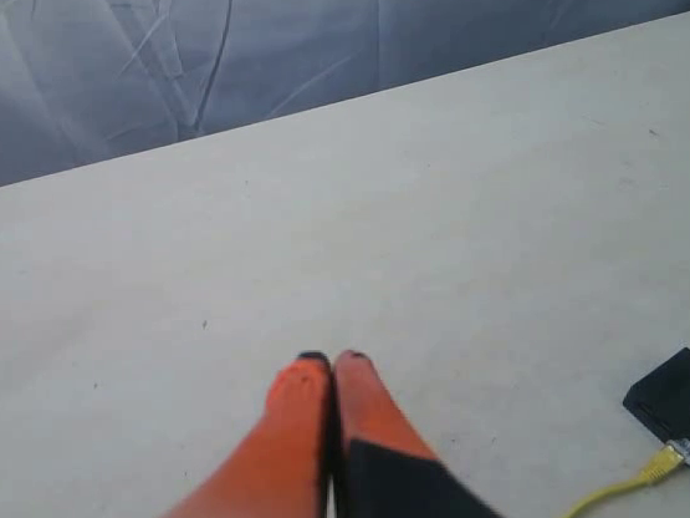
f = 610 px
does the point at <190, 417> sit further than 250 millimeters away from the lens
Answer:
Yep.
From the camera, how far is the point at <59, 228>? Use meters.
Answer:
0.543 meters.
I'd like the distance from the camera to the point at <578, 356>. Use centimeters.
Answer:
44.1 centimeters.
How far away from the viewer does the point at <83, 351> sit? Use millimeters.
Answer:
453 millimeters.
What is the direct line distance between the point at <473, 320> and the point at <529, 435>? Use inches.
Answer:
3.7 inches.
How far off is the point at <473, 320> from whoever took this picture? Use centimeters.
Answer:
46.4 centimeters.
